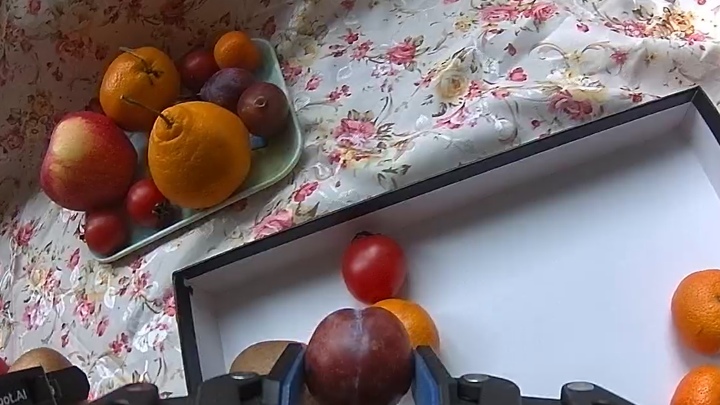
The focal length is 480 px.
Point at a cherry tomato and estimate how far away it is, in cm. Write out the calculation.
Position in the image: (375, 260)
Endpoints: (341, 267), (405, 267)
Size in pixels = 405 − 341 = 64 px
Actual size ≈ 3.3 cm
Depth = focal length × actual size ÷ size in pixels = 480 × 3.3 ÷ 64 = 24.8 cm
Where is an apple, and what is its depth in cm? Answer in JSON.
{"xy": [90, 161], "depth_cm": 28.7}
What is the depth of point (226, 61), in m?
0.332
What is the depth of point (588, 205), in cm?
24.9
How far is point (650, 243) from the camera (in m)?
0.232
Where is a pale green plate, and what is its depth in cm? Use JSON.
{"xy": [275, 161], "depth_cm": 31.2}
